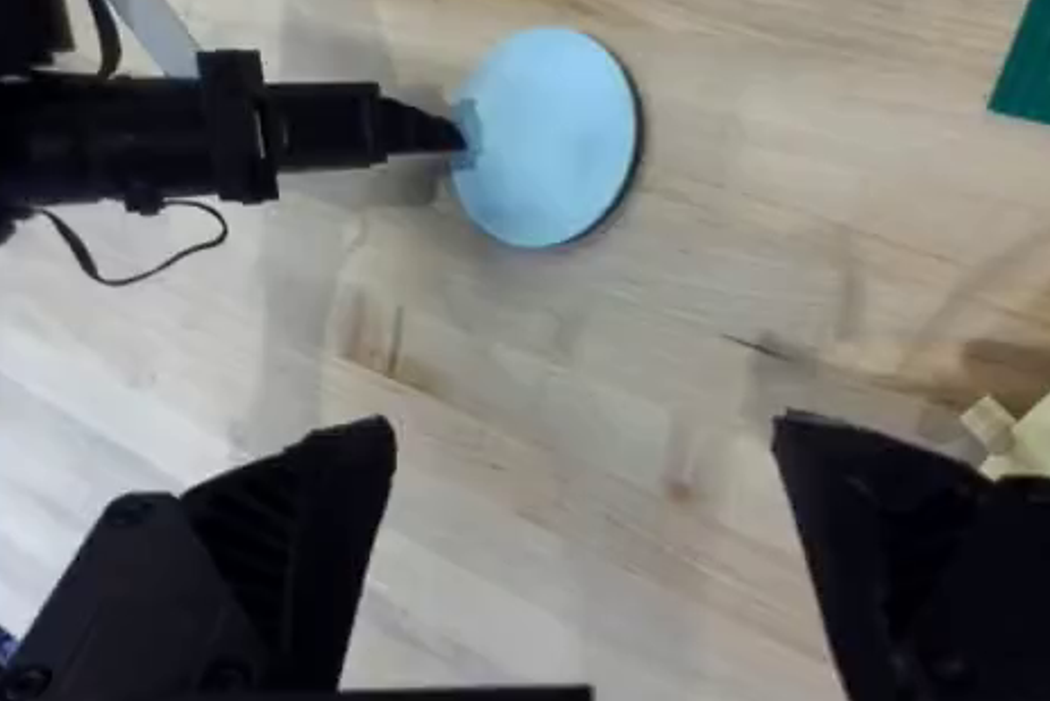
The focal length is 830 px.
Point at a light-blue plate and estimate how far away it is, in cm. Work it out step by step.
Location: (547, 114)
Opposite edges: (545, 30), (545, 246)
Size in pixels = 246 - 30 = 216 px
Physical size ≈ 11.3 cm
Depth = focal length × physical size / size in pixels = 830 × 11.3 / 216 = 43.4 cm
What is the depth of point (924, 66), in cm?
35.9
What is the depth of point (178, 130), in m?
0.376
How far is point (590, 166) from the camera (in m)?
0.431
